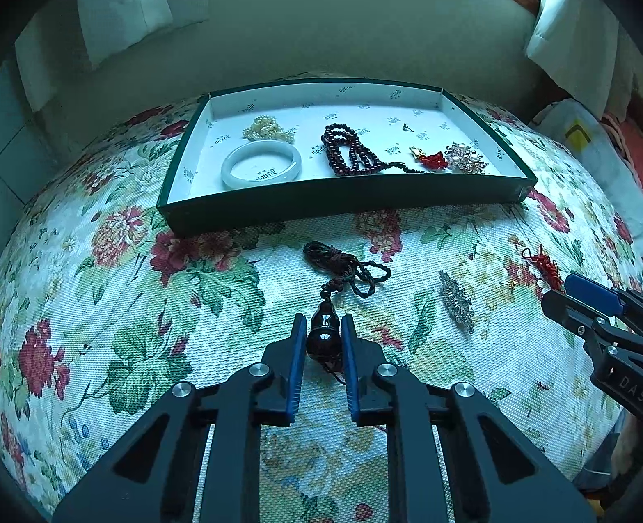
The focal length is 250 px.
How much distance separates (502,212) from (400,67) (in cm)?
46.4

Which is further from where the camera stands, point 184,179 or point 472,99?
point 472,99

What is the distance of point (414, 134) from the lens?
9.76 inches

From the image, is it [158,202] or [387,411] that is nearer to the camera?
[387,411]

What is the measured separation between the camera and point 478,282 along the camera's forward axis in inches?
6.01

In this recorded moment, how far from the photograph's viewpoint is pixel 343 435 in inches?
4.15

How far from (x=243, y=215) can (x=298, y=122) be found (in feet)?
0.513

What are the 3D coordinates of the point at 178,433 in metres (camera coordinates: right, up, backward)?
(-0.039, -0.046, -0.048)

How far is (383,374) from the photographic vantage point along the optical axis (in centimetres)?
7.6

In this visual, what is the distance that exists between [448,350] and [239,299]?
12.8cm

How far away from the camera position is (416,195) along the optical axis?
17.4 cm

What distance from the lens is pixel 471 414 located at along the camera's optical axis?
0.054 meters

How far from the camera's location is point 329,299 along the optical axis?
0.135 metres

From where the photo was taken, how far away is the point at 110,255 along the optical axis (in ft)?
0.515

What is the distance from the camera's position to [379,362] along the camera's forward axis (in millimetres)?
86

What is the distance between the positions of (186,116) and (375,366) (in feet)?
1.417

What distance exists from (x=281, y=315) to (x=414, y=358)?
79 millimetres

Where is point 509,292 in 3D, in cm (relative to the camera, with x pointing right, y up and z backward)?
(13.8, -2.3, -14.8)

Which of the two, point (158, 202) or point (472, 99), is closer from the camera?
point (158, 202)

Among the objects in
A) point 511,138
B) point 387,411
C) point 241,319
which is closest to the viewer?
point 387,411

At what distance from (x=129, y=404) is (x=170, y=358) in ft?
0.150

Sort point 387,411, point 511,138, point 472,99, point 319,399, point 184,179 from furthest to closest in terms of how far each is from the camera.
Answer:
point 472,99 > point 511,138 > point 184,179 > point 319,399 > point 387,411

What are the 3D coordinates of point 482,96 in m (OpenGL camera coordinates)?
(0.449, 0.460, -0.487)
